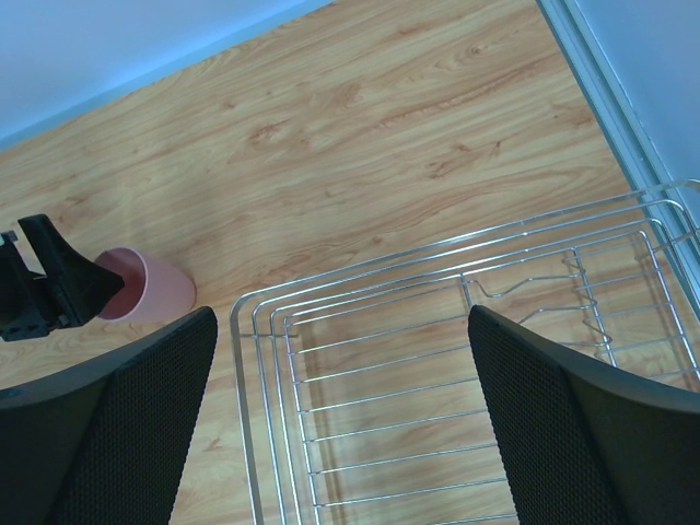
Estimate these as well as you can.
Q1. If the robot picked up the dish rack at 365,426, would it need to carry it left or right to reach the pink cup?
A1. Left.

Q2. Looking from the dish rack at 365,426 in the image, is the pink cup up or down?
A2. Up.

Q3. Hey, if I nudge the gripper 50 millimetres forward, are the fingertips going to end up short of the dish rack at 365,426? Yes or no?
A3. Yes.

